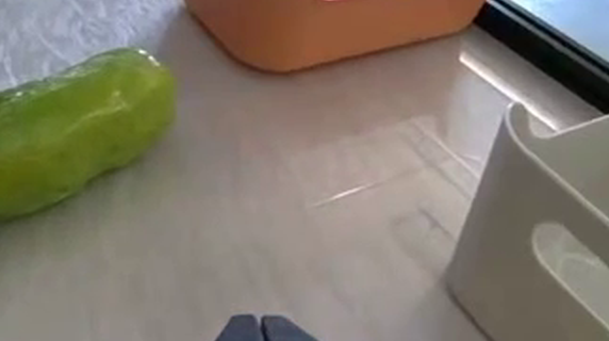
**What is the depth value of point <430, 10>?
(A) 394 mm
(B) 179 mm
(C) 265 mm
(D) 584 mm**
(A)

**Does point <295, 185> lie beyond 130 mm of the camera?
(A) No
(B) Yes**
(B)

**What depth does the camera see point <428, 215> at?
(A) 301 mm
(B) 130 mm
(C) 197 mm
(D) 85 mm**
(A)

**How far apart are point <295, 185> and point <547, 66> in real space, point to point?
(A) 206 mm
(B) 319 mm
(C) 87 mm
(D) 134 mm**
(A)

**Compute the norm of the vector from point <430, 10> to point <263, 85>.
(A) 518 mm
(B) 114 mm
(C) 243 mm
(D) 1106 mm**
(B)

